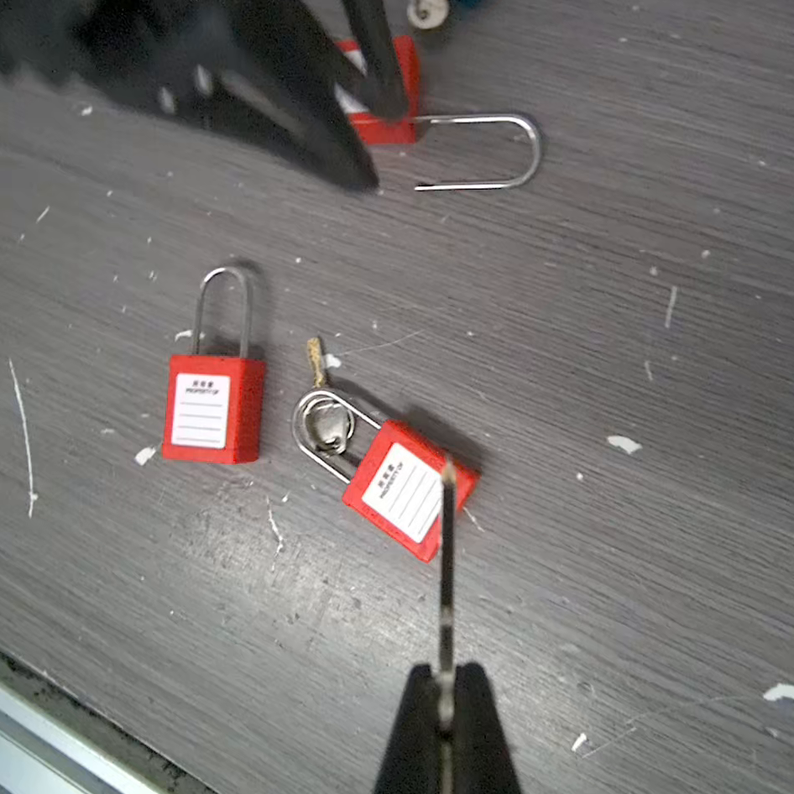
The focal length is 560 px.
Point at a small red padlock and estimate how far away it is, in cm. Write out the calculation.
Position in the image: (216, 387)
Edge pixels: (170, 360), (265, 368)
Size in the image = √((265 − 170)² + (368 − 360)²) = 95 px
Physical size ≈ 4.2 cm
Depth = focal length × physical size / size in the image = 560 × 4.2 / 95 = 24.8 cm
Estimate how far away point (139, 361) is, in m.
0.287
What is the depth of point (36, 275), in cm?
30.5
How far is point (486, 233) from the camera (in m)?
0.255
